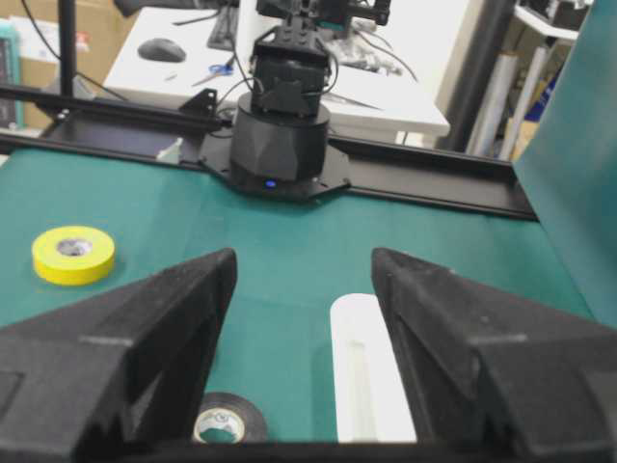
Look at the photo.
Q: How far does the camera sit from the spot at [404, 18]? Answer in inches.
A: Roughly 106.1 inches
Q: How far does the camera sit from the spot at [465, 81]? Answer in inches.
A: Roughly 107.9 inches
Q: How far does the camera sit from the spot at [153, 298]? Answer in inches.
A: Roughly 4.3 inches
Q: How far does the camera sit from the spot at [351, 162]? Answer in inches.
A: Roughly 37.3 inches
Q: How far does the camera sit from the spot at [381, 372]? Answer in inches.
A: Roughly 21.7 inches
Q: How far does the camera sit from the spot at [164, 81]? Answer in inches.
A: Roughly 48.8 inches
